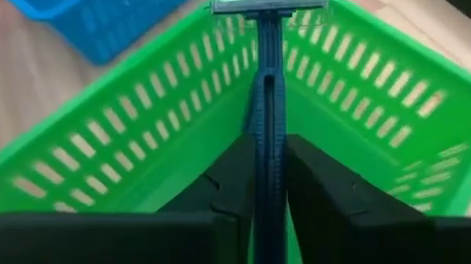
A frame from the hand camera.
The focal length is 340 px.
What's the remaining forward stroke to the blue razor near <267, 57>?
1.5 centimeters.
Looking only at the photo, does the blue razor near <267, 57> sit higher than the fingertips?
Yes.
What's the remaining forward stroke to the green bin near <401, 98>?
3.6 centimeters.
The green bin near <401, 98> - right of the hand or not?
Yes.
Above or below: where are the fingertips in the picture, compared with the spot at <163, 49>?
Below.
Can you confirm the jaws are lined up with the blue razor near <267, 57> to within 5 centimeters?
Yes.
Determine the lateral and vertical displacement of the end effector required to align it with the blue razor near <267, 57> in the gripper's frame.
0.3 centimeters left; 2.6 centimeters up.
